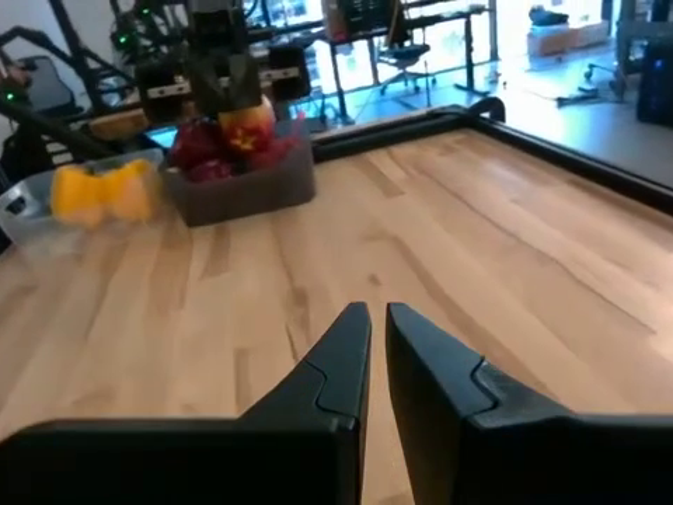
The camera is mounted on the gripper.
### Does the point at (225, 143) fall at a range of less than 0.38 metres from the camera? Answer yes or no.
no

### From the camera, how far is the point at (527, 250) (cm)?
40.9 centimetres

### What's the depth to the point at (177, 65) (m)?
0.490 metres

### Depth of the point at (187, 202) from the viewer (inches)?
22.6 inches

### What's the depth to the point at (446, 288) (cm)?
38.2 centimetres

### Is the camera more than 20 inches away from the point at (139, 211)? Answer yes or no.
yes

